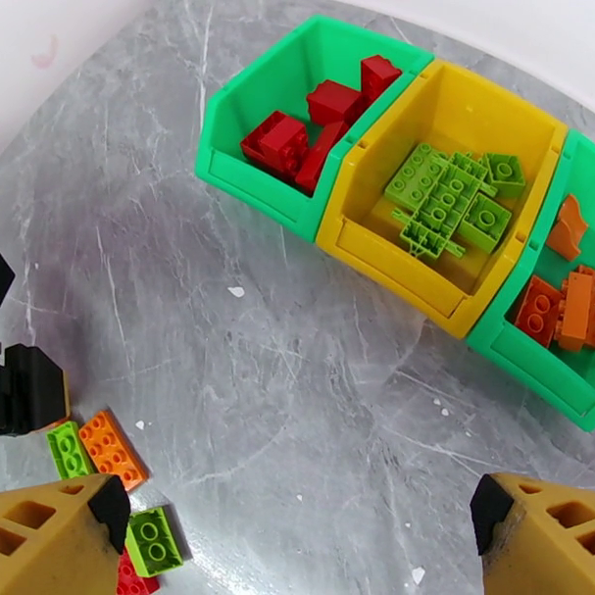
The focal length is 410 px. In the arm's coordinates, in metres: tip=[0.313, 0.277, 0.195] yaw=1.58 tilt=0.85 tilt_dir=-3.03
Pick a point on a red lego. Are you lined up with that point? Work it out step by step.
Red lego: pixel (333, 103)
Going straight down, the gripper lands at: (332, 468)
Offset right in the picture ≈ 0.015 m
Offset up in the picture ≈ 0.283 m
Picture right, in the arm's axes = (cos(yaw), sin(yaw)) = (cos(1.58), sin(1.58)) = (-0.009, 1.000)
Picture up, in the arm's axes = (-sin(yaw), cos(yaw)) = (-1.000, -0.009)
Move = offset right * picture right + offset up * picture up = 0.015 * (-0.009, 1.000) + 0.283 * (-1.000, -0.009) = (-0.283, 0.012) m
Target = tip + move = (0.313, 0.277) + (-0.283, 0.012) = (0.030, 0.289) m
Length of the move = sqrt((-0.283)^2 + 0.012^2) = 0.283 m
Lined up (within 0.02 m)? 0.283 >= 0.02, so no
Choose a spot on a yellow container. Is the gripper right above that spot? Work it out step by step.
Yellow container: pixel (453, 109)
Going straight down, the gripper lands at: (332, 468)
Offset right in the picture ≈ 0.116 m
Offset up in the picture ≈ 0.269 m
Picture right, in the arm's axes = (cos(yaw), sin(yaw)) = (cos(1.58), sin(1.58)) = (-0.009, 1.000)
Picture up, in the arm's axes = (-sin(yaw), cos(yaw)) = (-1.000, -0.009)
Move = offset right * picture right + offset up * picture up = 0.116 * (-0.009, 1.000) + 0.269 * (-1.000, -0.009) = (-0.270, 0.114) m
Target = tip + move = (0.313, 0.277) + (-0.270, 0.114) = (0.043, 0.391) m
Length of the move = sqrt((-0.270)^2 + 0.114^2) = 0.293 m
Lined up (within 0.02 m)? 0.293 >= 0.02, so no
